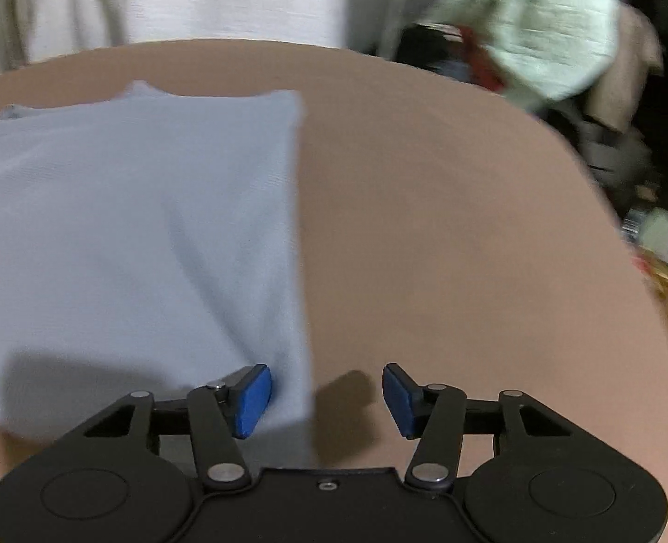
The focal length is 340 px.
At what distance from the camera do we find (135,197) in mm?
215

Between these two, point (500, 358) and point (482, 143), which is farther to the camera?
point (482, 143)

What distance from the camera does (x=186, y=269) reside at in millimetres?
189

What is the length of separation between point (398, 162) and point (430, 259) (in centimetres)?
10.7

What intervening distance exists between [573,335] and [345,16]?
2.729ft

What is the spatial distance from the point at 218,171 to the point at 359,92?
0.219 metres

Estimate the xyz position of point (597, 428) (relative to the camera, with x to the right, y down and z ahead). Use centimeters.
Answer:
(18.2, 10.3, 16.7)

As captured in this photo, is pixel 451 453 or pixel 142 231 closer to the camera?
pixel 451 453

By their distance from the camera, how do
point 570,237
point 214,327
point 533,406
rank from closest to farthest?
1. point 533,406
2. point 214,327
3. point 570,237

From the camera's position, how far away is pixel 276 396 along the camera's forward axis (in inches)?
6.04

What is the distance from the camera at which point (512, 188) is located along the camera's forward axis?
1.008 ft

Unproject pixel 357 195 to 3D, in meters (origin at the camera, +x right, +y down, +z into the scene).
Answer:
(0.018, -0.056, 0.250)

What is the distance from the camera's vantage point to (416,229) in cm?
23.9

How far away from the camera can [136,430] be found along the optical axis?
0.210 feet

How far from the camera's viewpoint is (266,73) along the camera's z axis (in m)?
0.367

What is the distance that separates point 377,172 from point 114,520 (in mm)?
275

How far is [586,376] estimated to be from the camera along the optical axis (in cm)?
19.0

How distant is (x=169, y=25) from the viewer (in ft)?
1.692

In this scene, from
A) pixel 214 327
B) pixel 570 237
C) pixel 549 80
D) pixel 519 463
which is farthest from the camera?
pixel 549 80

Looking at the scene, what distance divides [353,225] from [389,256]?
0.033 meters

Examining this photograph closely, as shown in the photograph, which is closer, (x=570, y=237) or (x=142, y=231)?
(x=142, y=231)

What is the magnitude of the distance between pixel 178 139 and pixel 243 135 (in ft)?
0.188

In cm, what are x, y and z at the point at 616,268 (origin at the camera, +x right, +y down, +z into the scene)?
(30.2, -0.9, 27.8)
